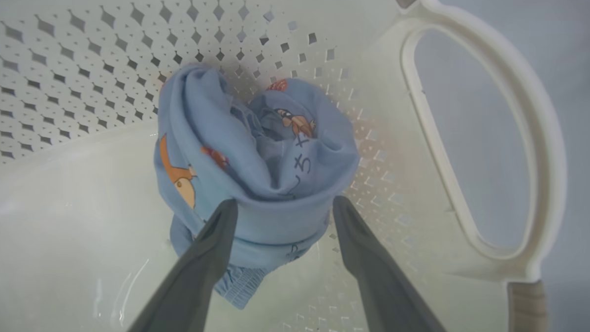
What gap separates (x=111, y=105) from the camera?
13.8 centimetres

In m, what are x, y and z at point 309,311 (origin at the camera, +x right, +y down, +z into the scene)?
(0.011, 0.111, 0.185)

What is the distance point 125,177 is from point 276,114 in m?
0.12

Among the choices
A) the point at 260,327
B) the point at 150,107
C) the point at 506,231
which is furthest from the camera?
the point at 506,231

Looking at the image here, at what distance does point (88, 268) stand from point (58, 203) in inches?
1.92

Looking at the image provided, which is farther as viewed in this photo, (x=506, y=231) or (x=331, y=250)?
(x=506, y=231)

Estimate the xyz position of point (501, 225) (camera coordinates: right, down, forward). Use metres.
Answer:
(0.222, 0.064, 0.256)

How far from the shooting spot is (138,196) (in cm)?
17.0

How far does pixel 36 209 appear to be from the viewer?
152 mm

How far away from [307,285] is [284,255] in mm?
89

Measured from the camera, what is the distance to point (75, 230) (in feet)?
0.52

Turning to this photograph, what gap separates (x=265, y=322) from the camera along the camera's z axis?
0.18 meters

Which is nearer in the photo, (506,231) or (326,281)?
(326,281)

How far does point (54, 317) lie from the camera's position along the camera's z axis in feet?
0.49

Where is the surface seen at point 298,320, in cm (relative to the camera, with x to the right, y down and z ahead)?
(0.3, 11.8, 18.4)

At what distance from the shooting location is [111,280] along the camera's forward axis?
0.543 ft

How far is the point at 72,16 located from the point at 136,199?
0.395 ft

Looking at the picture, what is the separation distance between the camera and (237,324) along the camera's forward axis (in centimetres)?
17.9

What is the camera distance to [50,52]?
0.10 m

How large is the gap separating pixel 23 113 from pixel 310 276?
204mm

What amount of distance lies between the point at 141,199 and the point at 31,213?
2.71 inches

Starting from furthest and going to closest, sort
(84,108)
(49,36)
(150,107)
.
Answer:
(150,107) → (84,108) → (49,36)

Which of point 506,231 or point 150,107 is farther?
point 506,231
